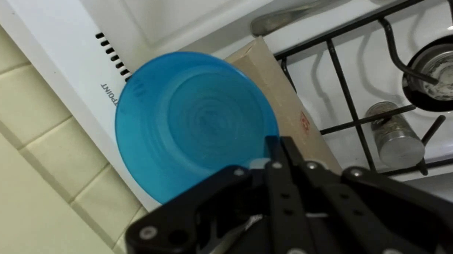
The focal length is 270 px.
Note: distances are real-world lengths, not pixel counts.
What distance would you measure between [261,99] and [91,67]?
265mm

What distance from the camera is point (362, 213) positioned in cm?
8.8

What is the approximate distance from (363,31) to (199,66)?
0.251m

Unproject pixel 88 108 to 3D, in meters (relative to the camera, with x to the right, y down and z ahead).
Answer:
(-0.171, -0.023, 0.336)

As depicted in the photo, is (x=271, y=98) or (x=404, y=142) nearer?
(x=271, y=98)

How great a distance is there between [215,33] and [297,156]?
0.259 metres

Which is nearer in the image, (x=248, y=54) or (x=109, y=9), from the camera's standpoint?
(x=248, y=54)

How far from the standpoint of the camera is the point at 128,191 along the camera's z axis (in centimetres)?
40.4

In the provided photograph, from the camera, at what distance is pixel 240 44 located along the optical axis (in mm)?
352

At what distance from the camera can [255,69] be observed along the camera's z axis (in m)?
0.260

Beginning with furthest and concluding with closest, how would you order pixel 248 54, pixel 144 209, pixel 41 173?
pixel 144 209 → pixel 41 173 → pixel 248 54

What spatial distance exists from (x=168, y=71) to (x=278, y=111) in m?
0.132

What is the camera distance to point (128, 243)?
81 mm

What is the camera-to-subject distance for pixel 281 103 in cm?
27.8

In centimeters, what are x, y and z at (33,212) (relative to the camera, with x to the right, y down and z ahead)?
(-20.0, 8.9, 28.3)

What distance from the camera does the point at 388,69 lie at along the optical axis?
1.141 ft

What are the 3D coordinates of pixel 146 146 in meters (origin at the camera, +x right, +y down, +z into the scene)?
(-0.062, 0.015, 0.209)

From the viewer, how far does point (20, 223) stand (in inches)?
10.63

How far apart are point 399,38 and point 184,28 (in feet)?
0.847

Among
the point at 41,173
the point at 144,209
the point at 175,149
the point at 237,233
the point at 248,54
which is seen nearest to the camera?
the point at 237,233

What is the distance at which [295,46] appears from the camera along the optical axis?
340mm

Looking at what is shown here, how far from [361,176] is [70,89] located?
1.092ft

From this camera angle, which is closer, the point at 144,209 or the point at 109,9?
the point at 109,9
